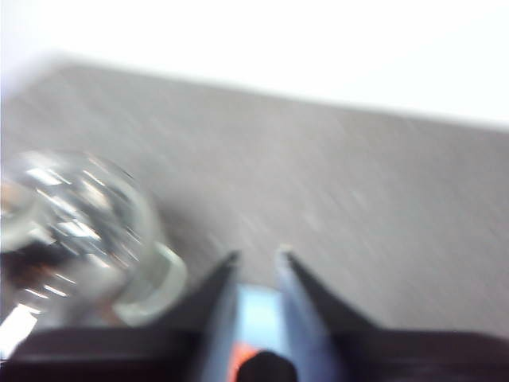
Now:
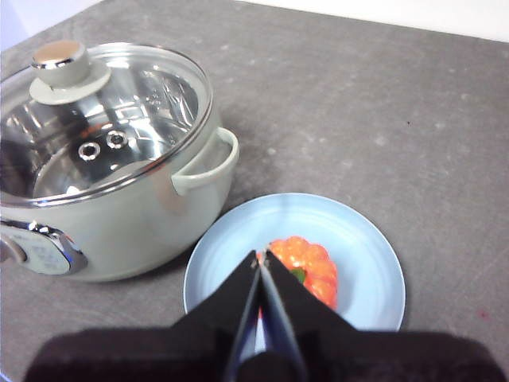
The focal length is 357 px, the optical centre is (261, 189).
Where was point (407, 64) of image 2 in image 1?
[334, 143]
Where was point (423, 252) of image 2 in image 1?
hidden
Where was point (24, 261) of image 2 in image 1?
out of view
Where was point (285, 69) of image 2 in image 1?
[225, 153]
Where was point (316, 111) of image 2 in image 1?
[258, 196]
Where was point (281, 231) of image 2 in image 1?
hidden
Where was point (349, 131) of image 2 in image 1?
[289, 216]
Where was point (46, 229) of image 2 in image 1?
out of view
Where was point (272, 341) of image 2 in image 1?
on the gripper
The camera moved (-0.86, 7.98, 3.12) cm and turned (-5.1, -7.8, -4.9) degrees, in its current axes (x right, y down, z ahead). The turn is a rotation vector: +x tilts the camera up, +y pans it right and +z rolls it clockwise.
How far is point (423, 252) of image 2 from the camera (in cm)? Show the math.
Same point in image 1: hidden, so can't triangulate
Depth by eye ~ 36.6 cm
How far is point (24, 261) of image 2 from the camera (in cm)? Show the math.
Same point in image 1: out of view, so can't triangulate
Depth by eye ~ 30.7 cm
